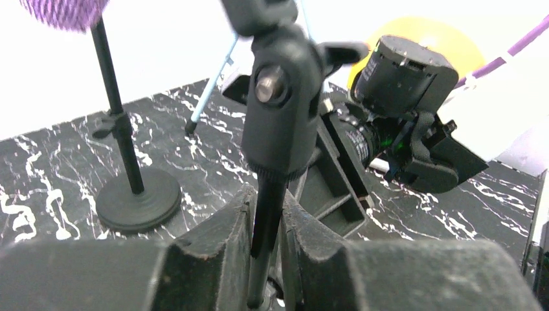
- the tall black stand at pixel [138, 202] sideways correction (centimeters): 17.5 to the left
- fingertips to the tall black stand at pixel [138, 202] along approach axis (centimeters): 11.2
